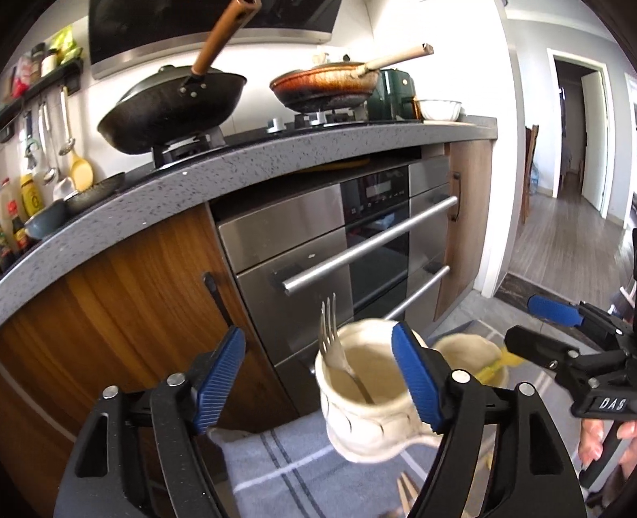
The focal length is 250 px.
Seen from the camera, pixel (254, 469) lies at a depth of 20.8 cm.
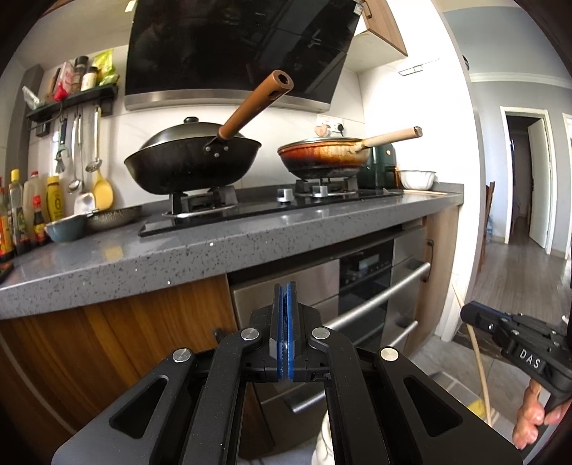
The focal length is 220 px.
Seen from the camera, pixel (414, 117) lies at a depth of 86.4 cm.
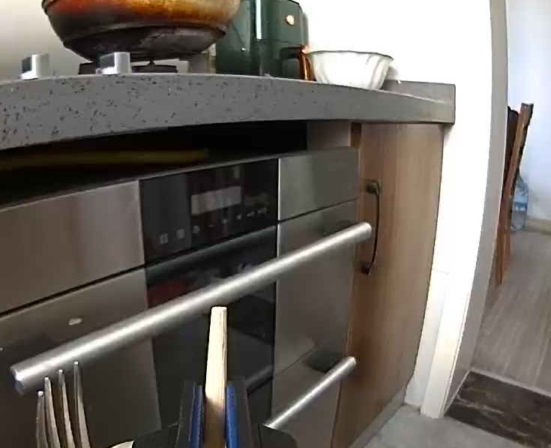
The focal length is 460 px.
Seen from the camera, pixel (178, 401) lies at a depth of 44.6 cm.
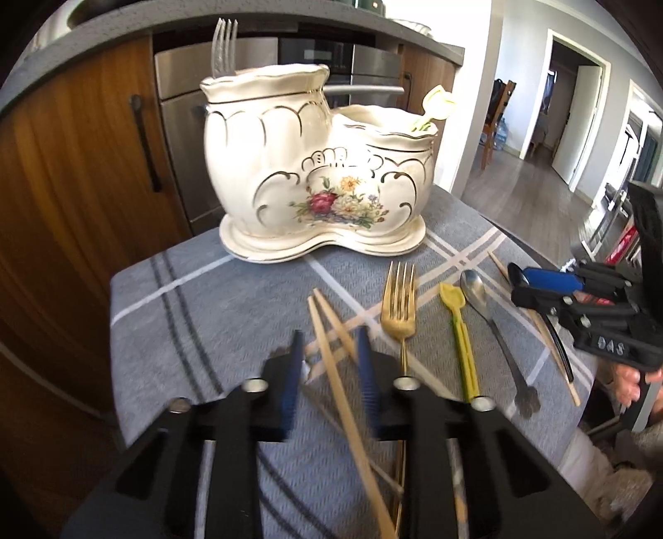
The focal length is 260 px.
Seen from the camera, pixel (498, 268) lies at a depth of 22.9 cm.
